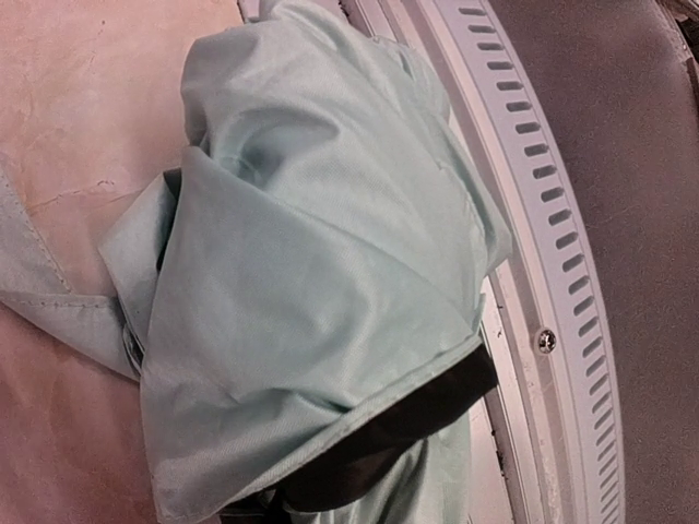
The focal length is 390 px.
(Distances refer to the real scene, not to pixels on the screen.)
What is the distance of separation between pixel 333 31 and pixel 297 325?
0.169ft

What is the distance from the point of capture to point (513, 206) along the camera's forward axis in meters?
0.148

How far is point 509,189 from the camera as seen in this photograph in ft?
0.486

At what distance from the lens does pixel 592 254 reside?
0.541 ft

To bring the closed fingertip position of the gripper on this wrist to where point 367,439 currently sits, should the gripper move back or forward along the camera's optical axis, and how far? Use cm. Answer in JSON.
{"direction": "back", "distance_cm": 4.3}

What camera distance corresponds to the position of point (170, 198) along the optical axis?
9.3 centimetres

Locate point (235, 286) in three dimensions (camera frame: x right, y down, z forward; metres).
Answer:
(-0.016, 0.003, 0.052)

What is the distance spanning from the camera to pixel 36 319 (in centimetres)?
8.4

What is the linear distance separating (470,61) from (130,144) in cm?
14.0

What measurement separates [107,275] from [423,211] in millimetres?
91

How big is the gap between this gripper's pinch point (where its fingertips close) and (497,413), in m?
0.072

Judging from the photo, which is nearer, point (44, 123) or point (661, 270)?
point (44, 123)

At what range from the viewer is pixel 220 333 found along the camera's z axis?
0.173ft

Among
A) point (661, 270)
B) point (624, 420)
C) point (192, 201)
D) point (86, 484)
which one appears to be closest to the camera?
point (192, 201)

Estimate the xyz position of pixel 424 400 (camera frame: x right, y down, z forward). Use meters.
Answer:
(0.011, 0.021, 0.056)

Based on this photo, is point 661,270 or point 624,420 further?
point 661,270

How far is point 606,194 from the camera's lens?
6.92 inches

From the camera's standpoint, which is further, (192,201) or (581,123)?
(581,123)

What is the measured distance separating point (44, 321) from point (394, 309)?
0.099m

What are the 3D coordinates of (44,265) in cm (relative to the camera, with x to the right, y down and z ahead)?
(-9.0, 0.1, 8.8)

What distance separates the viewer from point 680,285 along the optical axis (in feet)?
0.682

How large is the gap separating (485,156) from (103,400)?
16.1 cm

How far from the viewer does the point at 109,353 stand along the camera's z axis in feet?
0.299

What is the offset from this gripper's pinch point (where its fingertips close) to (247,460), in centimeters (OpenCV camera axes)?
(-1.6, -2.2, -4.5)

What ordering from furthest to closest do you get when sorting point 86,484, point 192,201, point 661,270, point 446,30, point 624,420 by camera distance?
point 661,270 → point 624,420 → point 446,30 → point 86,484 → point 192,201

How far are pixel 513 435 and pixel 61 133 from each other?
20.0cm

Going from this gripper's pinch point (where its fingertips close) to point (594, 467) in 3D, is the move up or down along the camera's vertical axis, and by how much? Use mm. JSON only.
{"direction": "down", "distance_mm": 59}
